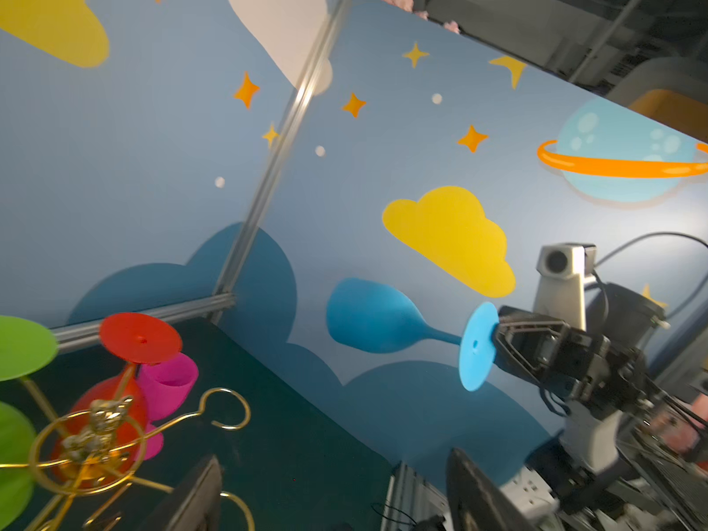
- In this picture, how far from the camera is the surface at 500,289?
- 0.745 metres
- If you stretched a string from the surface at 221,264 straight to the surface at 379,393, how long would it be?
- 0.586 metres
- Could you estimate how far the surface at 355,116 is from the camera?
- 0.804 metres
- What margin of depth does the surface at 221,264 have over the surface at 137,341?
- 0.600 metres
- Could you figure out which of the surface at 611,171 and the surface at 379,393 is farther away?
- the surface at 379,393
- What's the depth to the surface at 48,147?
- 0.390 metres
